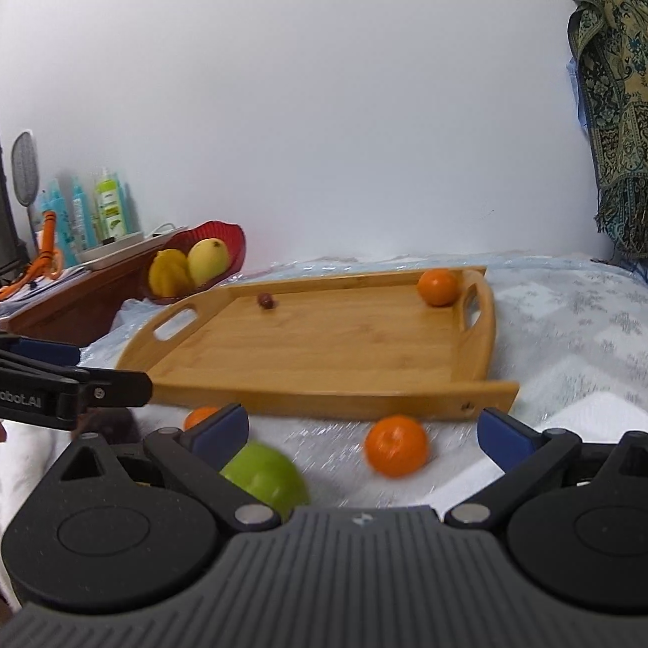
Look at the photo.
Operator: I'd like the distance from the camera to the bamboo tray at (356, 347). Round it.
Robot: 33 cm.
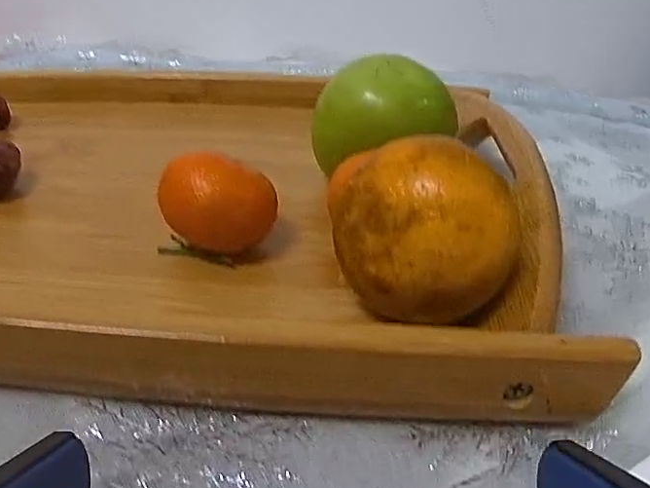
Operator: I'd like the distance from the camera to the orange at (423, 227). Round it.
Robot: 19 cm.
